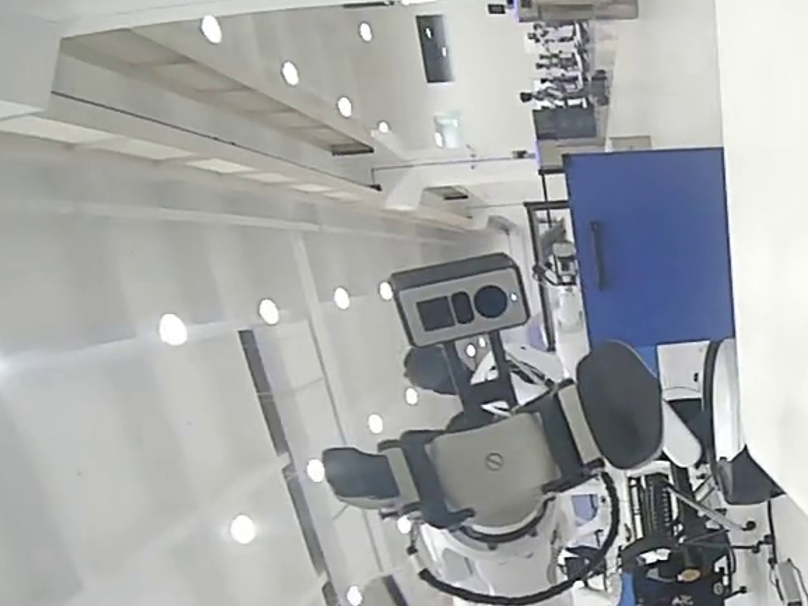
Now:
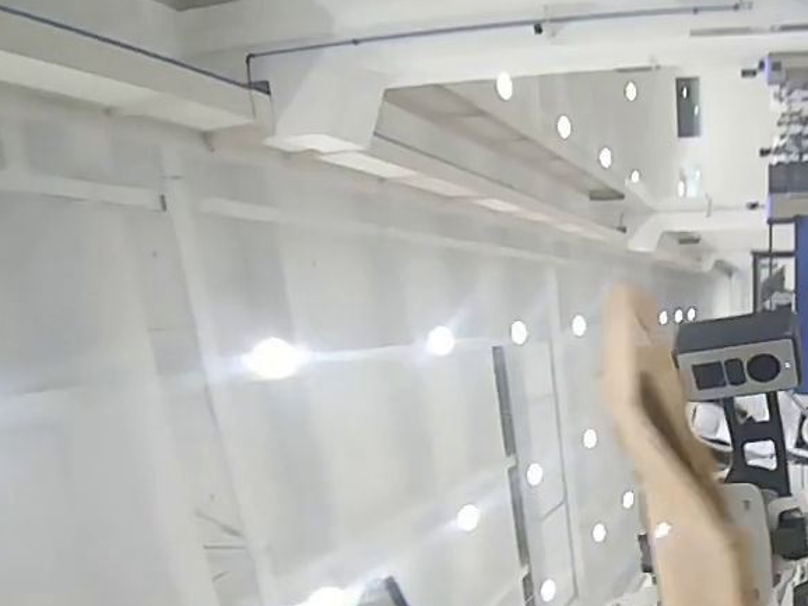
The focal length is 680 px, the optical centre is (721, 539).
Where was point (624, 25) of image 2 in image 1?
out of view
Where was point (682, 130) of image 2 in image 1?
[431, 75]
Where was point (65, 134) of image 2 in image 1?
out of view
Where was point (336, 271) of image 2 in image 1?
[27, 259]
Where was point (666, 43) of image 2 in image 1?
out of view
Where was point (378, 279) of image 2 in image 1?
[84, 264]
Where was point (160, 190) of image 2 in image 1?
out of view
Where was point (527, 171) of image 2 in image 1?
[254, 125]
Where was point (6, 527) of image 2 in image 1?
out of view
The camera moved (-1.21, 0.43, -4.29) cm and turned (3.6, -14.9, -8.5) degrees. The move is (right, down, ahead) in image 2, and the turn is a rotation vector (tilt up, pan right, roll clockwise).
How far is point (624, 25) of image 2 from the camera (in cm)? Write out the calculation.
Match in image 1: out of view, so can't triangulate
Estimated depth ≈ 469.7 cm
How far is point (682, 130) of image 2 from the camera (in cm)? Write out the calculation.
Match in image 1: (431, 75)
Lens distortion: too large to triangulate
Estimated depth ≈ 650.8 cm
